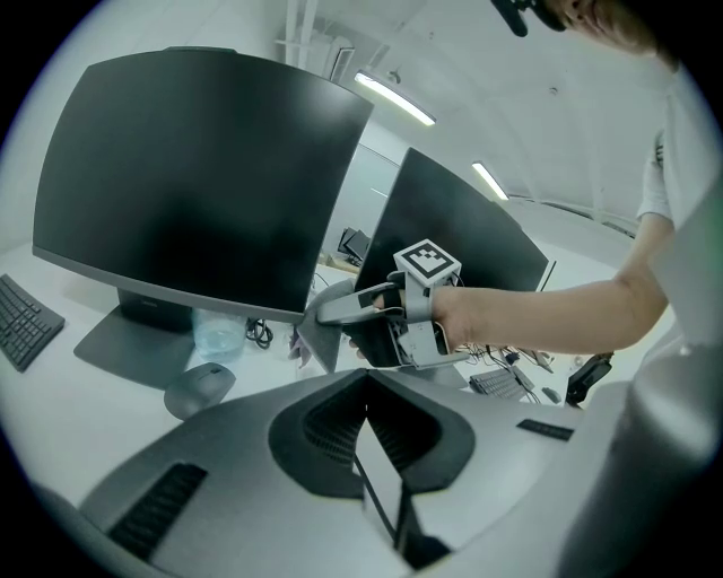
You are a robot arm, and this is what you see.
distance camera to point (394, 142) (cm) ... 233.3
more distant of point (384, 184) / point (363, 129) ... point (384, 184)
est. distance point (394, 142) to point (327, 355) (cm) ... 333.8
